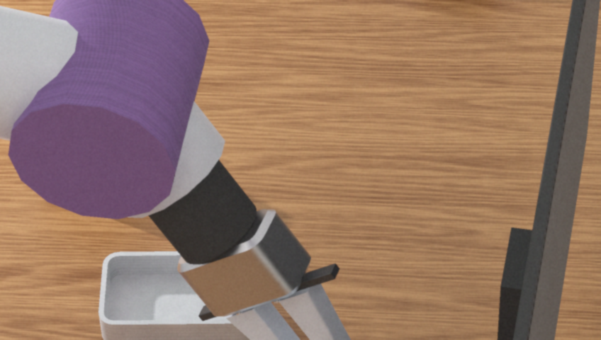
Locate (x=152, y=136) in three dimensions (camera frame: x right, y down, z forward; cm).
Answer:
(-9.2, -2.1, 143.6)

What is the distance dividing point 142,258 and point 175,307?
0.05m

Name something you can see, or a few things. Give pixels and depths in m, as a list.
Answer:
- tray (154, 301): 1.958 m

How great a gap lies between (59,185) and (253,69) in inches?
26.52

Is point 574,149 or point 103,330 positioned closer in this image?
point 574,149

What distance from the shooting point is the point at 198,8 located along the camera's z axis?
2199 millimetres

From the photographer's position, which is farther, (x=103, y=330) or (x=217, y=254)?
(x=103, y=330)

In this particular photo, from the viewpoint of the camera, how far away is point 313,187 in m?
2.04

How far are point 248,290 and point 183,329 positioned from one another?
1.239 ft

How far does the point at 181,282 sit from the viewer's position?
197.1 cm

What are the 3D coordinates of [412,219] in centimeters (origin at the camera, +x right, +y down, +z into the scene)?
(9.8, 4.3, 201.6)

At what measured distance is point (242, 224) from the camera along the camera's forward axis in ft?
5.01

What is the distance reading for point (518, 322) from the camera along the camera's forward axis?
4.442 ft

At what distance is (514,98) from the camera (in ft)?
6.92

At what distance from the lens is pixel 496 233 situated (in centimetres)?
200.2

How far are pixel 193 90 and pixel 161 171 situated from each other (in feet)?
0.22

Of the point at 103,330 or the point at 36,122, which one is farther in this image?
the point at 103,330

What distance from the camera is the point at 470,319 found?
6.366 feet
